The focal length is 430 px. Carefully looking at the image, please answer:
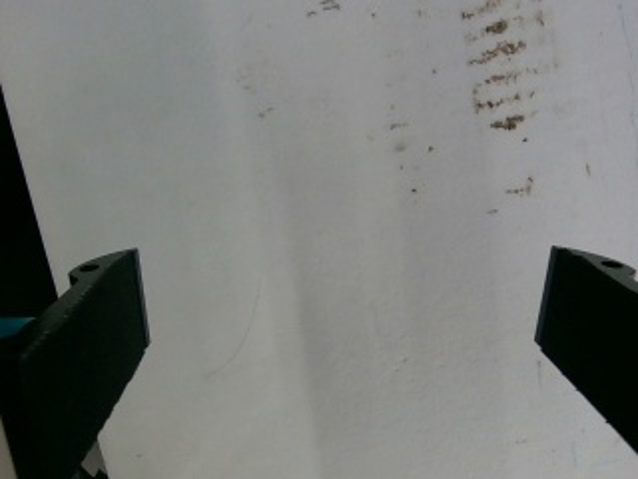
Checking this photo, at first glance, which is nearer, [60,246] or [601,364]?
[601,364]

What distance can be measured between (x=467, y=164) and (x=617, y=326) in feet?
0.48

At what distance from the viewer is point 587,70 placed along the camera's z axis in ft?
0.71

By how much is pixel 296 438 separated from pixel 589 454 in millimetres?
159

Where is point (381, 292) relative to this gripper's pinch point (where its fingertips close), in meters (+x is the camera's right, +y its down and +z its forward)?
(0.029, 0.020, 0.110)

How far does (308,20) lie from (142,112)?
0.296 feet

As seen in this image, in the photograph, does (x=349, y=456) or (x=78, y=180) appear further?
(x=349, y=456)

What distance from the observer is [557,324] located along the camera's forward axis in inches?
3.91

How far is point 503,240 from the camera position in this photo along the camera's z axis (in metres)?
0.22

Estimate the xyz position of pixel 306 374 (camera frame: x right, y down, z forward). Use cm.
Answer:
(-0.7, 7.0, 22.5)

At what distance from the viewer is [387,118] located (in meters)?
0.21

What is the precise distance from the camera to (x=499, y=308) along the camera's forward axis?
22.8 centimetres

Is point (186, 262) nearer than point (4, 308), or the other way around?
point (186, 262)

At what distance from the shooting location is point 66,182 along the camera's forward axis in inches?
8.08

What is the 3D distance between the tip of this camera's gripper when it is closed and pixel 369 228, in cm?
10.9

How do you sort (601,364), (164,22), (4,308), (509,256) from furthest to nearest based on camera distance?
(4,308)
(509,256)
(164,22)
(601,364)

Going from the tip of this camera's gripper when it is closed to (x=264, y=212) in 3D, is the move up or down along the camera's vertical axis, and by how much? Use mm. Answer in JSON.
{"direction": "up", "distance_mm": 20}

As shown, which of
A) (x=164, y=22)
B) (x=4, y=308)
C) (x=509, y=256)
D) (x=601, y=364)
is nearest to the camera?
(x=601, y=364)

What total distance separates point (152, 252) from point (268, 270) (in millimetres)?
59

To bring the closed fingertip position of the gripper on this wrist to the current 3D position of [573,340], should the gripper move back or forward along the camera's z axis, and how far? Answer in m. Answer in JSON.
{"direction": "back", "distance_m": 0.018}

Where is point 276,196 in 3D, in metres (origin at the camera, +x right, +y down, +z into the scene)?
(-0.021, -0.021, 0.213)

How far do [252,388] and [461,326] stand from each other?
113mm

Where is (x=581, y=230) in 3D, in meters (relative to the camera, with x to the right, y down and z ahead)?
(0.133, -0.005, 0.227)

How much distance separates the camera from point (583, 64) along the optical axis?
21.7 cm

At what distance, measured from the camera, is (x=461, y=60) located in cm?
21.2

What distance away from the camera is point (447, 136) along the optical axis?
216 millimetres

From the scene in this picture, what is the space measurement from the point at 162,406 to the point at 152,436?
1.8 cm
